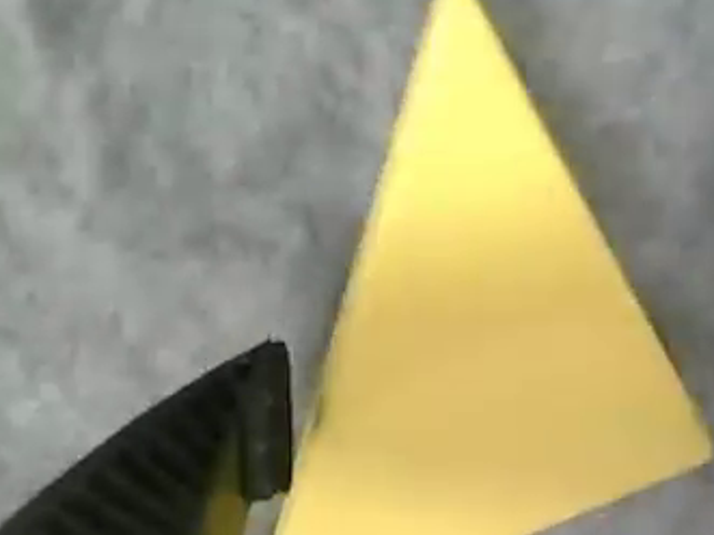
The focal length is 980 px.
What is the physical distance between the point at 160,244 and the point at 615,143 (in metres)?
0.058

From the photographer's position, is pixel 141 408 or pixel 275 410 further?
pixel 141 408

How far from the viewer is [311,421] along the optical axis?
12.3cm

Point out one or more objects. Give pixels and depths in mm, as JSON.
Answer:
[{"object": "yellow triangle", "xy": [486, 266], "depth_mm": 112}]

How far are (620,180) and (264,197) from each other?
4.4cm

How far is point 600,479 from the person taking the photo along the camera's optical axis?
0.403 ft

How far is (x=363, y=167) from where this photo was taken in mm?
120

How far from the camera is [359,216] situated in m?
0.123

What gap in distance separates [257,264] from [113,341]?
22mm

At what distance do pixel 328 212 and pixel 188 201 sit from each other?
1.8 centimetres

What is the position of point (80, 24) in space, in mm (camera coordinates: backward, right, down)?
(-110, -32, -28)

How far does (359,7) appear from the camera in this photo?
0.111m

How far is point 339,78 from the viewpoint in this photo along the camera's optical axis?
4.51 inches

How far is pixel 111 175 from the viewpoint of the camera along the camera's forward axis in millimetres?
119

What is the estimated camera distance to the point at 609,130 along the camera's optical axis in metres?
0.119

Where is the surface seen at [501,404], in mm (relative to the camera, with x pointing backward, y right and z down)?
(-119, 17, 16)
